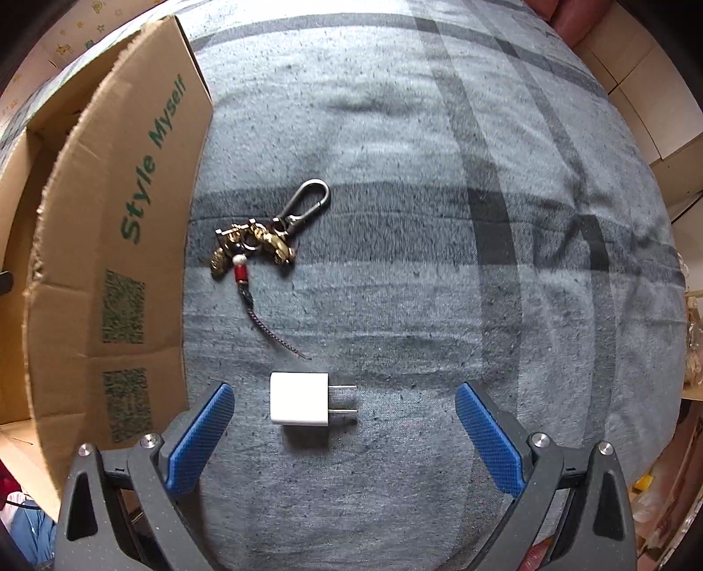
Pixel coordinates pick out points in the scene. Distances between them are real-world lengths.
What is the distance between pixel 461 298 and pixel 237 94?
0.243 meters

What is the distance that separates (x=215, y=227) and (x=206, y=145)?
7.8 cm

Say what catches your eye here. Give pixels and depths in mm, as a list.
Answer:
- brass keychain (259, 242): 153 mm
- grey plaid bedspread (440, 220): 154 mm

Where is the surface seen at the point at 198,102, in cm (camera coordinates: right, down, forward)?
(-11.4, -15.6, 14.2)

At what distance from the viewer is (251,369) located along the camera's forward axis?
5.73 inches

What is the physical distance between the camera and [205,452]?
77 millimetres

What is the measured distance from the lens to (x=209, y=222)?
0.157m

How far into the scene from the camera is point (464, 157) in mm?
157

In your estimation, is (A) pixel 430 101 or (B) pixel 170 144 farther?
(A) pixel 430 101

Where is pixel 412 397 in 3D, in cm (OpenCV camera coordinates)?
(3.6, 5.2, 14.1)

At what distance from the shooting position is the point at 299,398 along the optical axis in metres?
0.123

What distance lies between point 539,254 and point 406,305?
102 millimetres

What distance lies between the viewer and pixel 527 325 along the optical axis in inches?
5.54

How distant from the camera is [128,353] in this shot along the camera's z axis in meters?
0.099

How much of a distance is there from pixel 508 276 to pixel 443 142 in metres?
0.105

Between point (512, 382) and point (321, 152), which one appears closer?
point (512, 382)

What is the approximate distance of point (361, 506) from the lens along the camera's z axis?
0.131 meters
